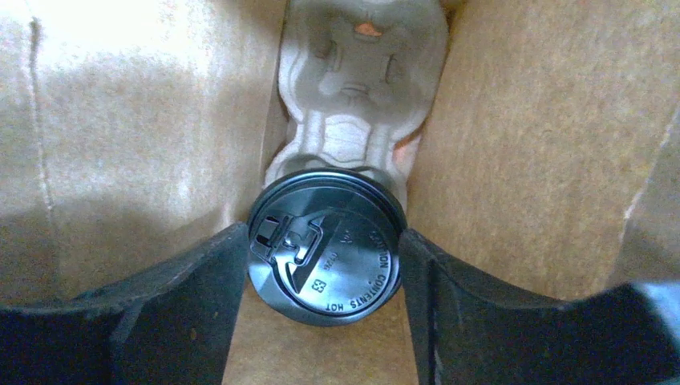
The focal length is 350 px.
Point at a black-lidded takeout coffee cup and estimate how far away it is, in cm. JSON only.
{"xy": [325, 253], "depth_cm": 17.2}
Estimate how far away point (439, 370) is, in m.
0.087
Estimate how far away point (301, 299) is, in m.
0.171
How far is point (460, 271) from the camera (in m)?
0.092
